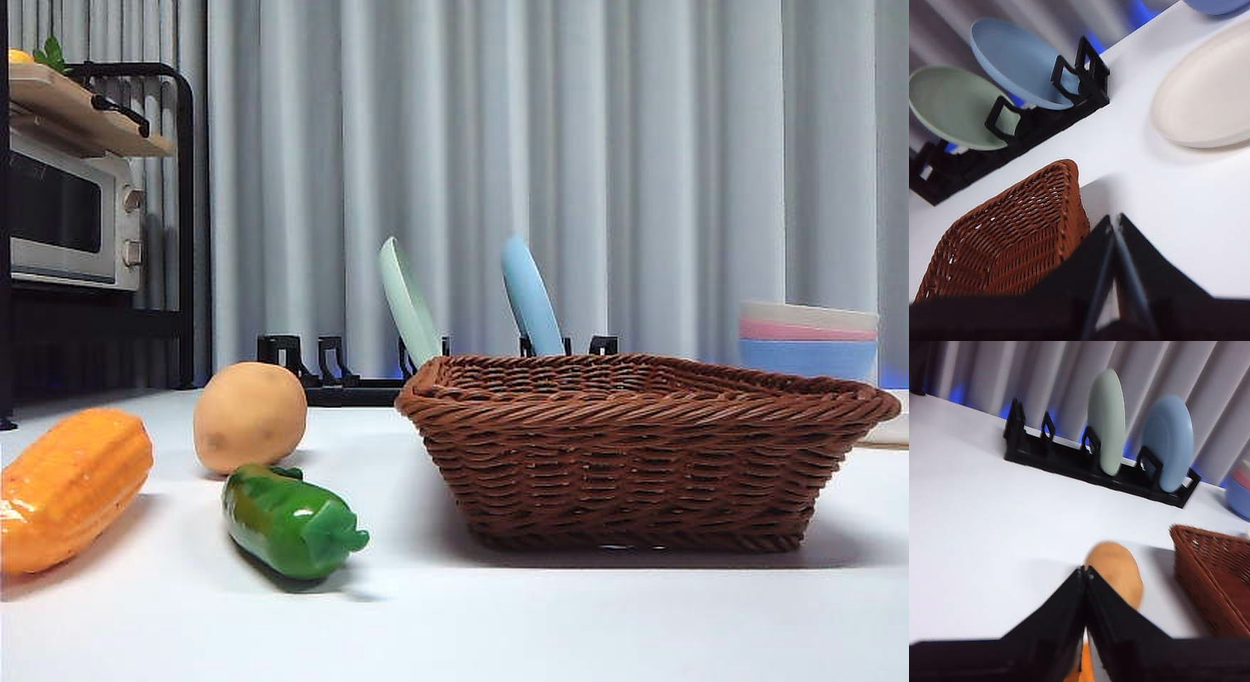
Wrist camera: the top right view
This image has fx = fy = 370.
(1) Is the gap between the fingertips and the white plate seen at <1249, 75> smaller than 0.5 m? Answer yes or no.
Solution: Yes.
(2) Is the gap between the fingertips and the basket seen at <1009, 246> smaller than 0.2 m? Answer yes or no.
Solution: No.
